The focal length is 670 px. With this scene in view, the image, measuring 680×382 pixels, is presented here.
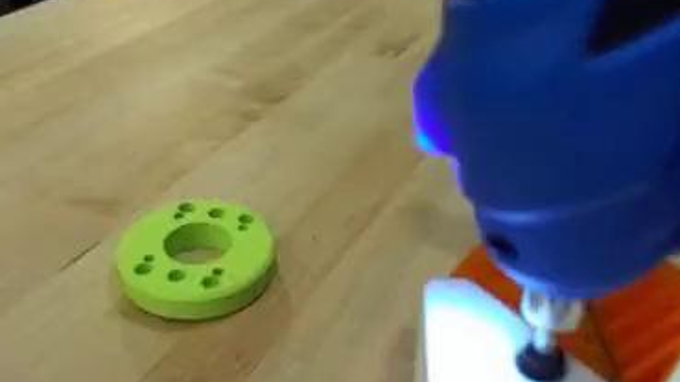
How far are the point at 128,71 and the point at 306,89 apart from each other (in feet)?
0.494

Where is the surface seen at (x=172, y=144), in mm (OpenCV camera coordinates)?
(-120, -33, 497)

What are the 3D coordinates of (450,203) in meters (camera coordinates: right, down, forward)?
(0.076, 0.009, 0.456)

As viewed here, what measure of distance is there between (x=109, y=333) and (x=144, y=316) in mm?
19

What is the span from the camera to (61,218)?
427 mm

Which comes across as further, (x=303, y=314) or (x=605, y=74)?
(x=303, y=314)

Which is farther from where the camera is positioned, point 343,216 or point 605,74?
point 343,216

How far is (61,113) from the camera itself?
0.522 metres

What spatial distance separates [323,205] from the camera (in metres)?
0.448

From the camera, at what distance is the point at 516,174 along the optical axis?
0.278 ft

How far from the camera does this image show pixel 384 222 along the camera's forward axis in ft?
1.436

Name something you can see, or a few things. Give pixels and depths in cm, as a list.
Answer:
- screw (540, 358): 9.4 cm
- screwdriver (601, 41): 7.0 cm

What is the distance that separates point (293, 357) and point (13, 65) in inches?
14.98

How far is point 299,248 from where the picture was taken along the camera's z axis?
0.414m

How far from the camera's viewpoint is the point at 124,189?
45.3cm

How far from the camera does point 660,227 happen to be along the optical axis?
8.6 cm

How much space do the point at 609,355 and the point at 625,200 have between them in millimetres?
43

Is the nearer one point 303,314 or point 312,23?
point 303,314
